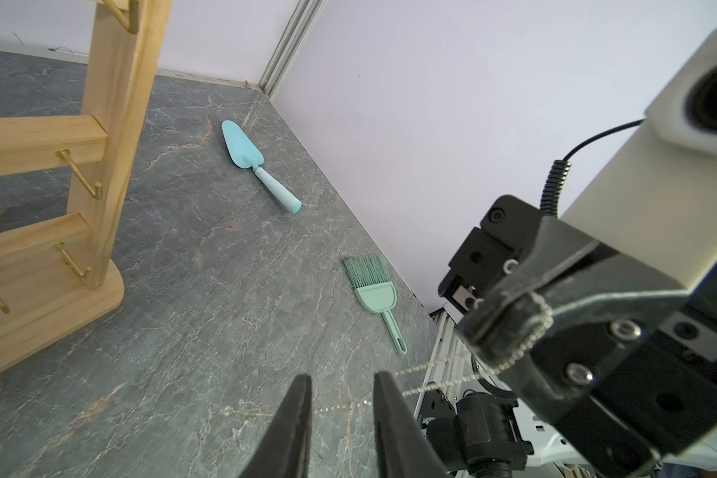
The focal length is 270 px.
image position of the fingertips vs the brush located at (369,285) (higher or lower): Lower.
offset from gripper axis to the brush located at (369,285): Right: 6 centimeters; down: 24 centimeters.
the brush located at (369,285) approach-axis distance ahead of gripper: 37 centimeters.
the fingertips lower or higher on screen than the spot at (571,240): Lower.
